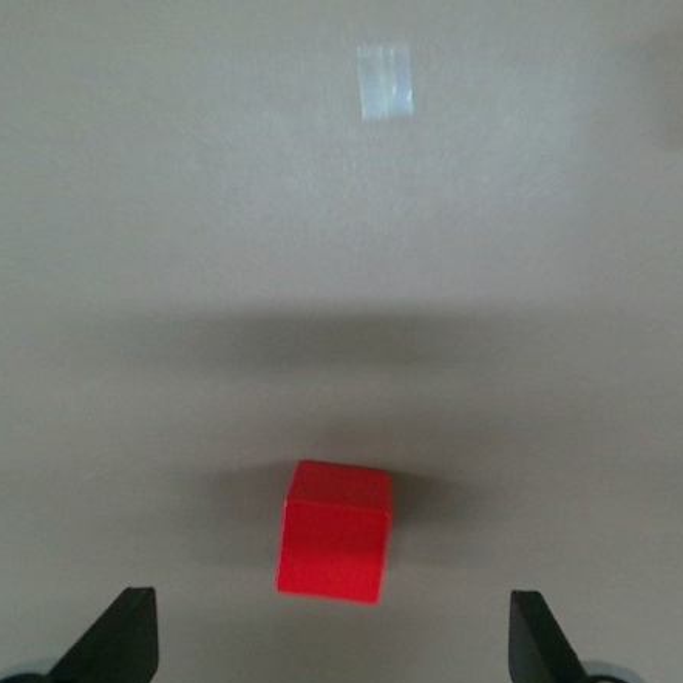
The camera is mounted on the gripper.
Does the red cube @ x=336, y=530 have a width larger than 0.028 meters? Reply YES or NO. YES.
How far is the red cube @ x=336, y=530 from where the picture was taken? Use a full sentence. The distance between the lens and the red cube @ x=336, y=530 is 27.7 centimeters.
